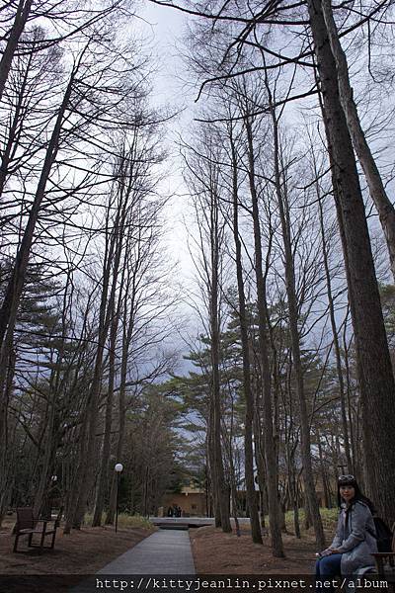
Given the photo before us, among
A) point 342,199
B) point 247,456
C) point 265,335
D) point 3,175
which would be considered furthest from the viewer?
point 247,456

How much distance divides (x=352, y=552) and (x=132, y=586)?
10.4 feet

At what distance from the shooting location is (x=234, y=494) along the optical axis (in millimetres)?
12484

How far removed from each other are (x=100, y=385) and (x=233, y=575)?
355 inches

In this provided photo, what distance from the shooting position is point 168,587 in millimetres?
5305

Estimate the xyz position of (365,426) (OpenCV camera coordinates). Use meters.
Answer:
(1.41, 1.09, 3.67)

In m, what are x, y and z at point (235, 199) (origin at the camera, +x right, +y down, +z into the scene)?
(0.93, -2.38, 10.71)

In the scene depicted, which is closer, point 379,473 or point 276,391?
point 379,473

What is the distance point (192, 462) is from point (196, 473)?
2.14 m

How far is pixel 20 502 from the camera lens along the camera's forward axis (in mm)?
21266

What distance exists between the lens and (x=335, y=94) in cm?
464

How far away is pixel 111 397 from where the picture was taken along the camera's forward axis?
14617 millimetres

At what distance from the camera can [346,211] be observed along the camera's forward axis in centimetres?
420

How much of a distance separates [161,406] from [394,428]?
24.7m

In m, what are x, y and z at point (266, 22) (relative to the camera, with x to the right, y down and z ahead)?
(0.79, -3.15, 5.03)

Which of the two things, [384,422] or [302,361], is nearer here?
[384,422]

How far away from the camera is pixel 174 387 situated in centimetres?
2830

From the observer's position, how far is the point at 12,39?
4371 millimetres

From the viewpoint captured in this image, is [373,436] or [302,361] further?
[302,361]

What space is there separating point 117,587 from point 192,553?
4.25 meters

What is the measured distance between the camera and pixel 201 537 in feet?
42.2

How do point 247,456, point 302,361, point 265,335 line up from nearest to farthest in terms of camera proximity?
point 265,335
point 247,456
point 302,361

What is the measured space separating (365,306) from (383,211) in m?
0.83
